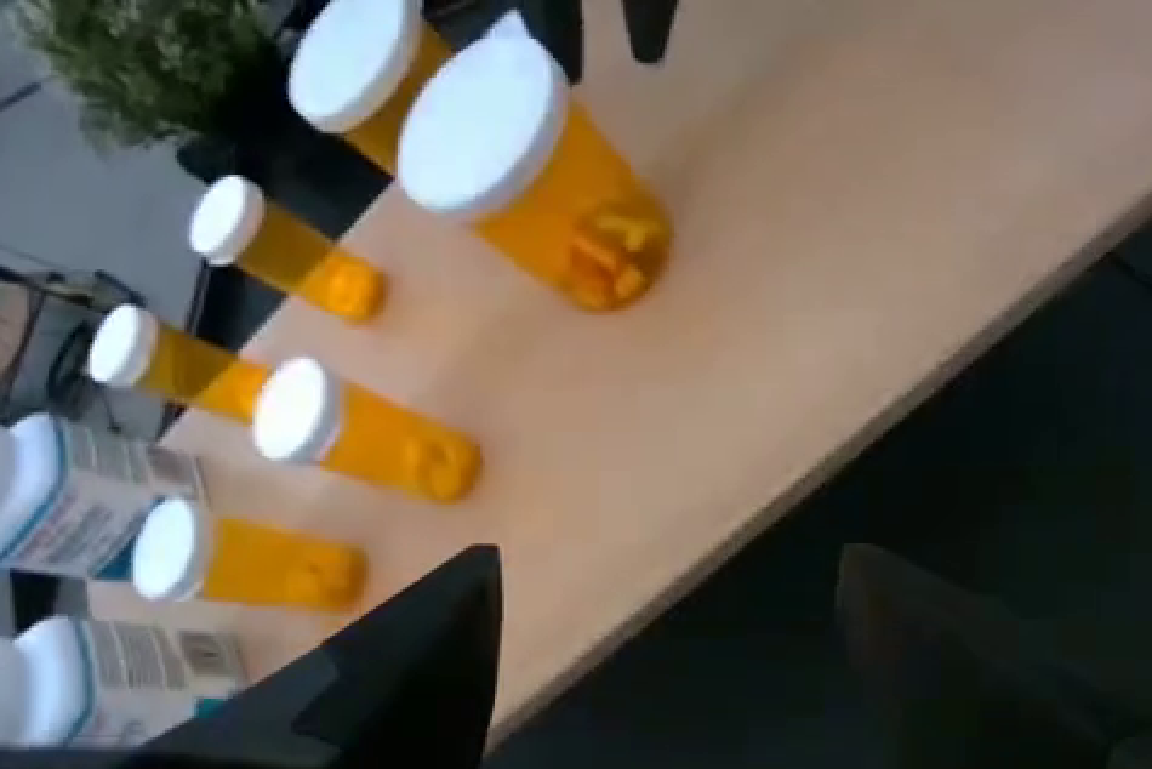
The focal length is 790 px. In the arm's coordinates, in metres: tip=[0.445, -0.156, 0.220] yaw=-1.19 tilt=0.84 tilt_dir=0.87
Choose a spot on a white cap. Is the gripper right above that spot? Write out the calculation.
White cap: pixel (491, 107)
Where the gripper would land: (808, 640)
Error right in the image ≈ -0.045 m
Error up in the image ≈ 0.115 m
Image right, in the arm's axes = (cos(yaw), sin(yaw)) = (cos(-1.19), sin(-1.19)) = (0.372, -0.928)
Image up, in the arm's axes = (-sin(yaw), cos(yaw)) = (0.928, 0.372)
Move = error right × image right + error up × image up = -0.045 × (0.372, -0.928) + 0.115 × (0.928, 0.372) = (0.090, 0.085) m
New position = tip + move = (0.445, -0.156) + (0.090, 0.085) = (0.535, -0.071) m
Length of the move = √(0.090² + 0.085²) = 0.124 m
Lined up (within 0.02 m)? 0.124 ≥ 0.02, so no
